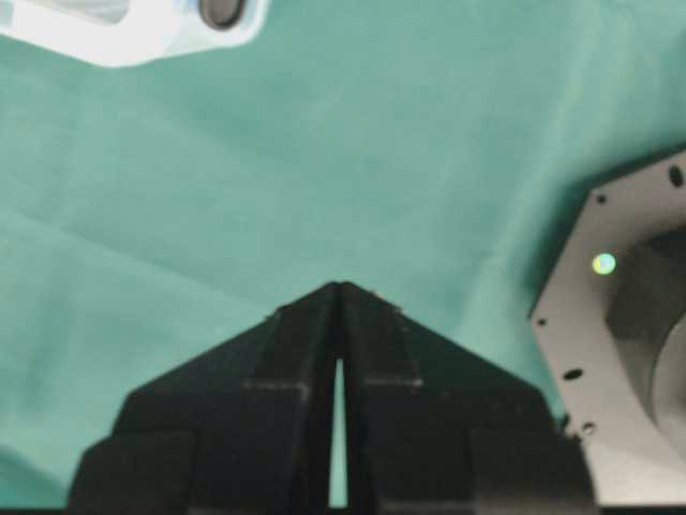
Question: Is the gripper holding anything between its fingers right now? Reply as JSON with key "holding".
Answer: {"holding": false}

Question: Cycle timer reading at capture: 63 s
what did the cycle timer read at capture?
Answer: The cycle timer read 63 s.

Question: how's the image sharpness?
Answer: The image is rather soft, with little fine detail.

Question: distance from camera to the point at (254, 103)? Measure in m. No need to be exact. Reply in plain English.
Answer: The distance from the camera to the point at (254, 103) is 0.40 meters.

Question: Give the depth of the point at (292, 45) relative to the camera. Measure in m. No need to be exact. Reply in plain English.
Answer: From the viewpoint of this photo, the point at (292, 45) is 0.39 meters away.

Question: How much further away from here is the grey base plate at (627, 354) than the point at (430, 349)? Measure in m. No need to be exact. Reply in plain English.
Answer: The depth gap between the point at (430, 349) and the farther grey base plate at (627, 354) is 0.27 meters.

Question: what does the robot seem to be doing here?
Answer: It seems to be moving its open gripper over a workspace, though the exact task isn't clear from this frame.

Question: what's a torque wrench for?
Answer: It tightens a fastener to a set torque so it's neither too loose nor overtightened.

